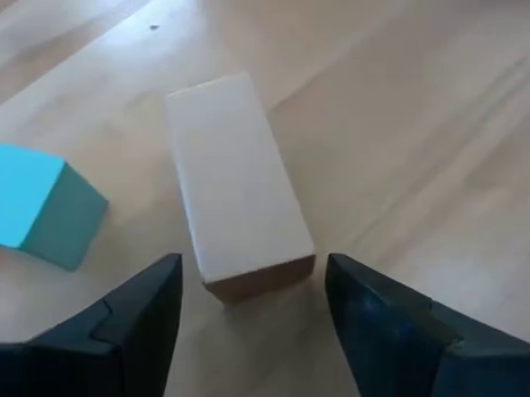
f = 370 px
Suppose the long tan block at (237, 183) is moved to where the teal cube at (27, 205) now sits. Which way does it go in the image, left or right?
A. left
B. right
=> A
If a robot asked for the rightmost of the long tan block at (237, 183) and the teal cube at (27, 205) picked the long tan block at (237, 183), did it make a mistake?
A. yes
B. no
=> B
